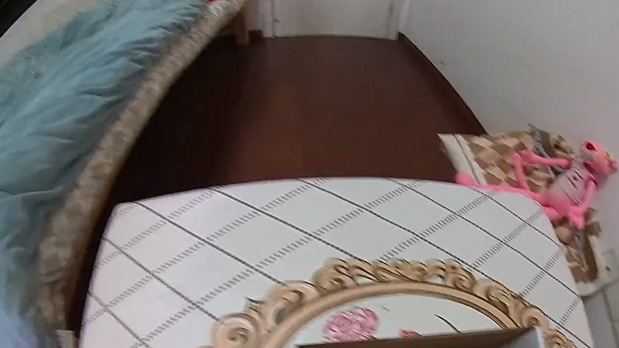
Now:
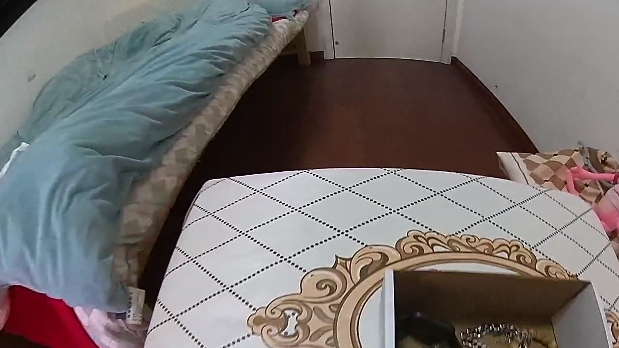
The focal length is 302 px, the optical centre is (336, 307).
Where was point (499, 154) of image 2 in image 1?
[442, 137]
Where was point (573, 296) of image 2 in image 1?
[513, 338]
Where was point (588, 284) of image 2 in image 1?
[530, 328]
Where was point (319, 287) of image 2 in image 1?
[231, 338]
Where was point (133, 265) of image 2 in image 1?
[59, 303]
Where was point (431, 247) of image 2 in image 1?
[354, 279]
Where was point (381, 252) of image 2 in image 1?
[297, 290]
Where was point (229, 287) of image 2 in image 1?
[144, 341]
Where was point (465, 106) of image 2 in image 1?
[409, 84]
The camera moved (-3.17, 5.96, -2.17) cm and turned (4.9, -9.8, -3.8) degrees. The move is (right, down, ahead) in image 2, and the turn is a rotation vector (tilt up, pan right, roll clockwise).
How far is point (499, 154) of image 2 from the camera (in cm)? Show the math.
Match in image 1: (442, 137)
Lens distortion: too large to triangulate
Estimated depth: about 69.1 cm
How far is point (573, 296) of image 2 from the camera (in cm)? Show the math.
Match in image 1: (513, 338)
Lens distortion: too large to triangulate
Estimated depth: about 19.6 cm
